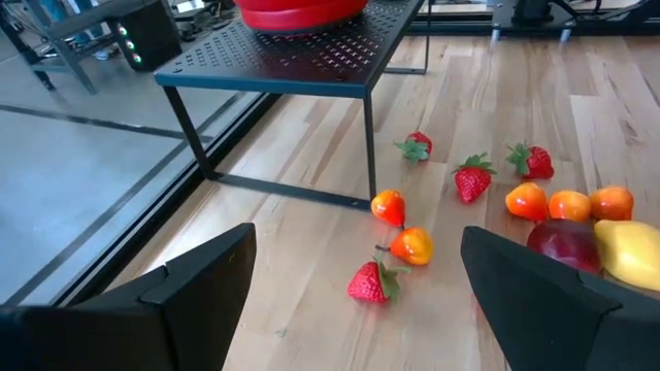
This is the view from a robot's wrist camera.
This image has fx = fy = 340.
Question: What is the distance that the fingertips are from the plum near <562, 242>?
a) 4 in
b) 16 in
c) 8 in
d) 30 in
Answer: c)

